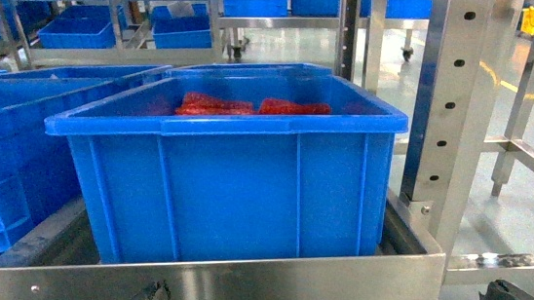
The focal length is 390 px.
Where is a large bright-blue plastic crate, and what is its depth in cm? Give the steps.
Location: (216, 187)
Opposite edges: (77, 169), (391, 160)
Apparent span = √((391 − 77)² + (169 − 160)²) = 314 px
True span ≈ 31.4 cm
Depth = focal length × true span ÷ apparent span = 390 × 31.4 ÷ 314 = 39.0 cm
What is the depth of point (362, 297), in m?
0.433
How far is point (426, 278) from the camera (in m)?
0.430
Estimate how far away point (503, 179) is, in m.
1.272
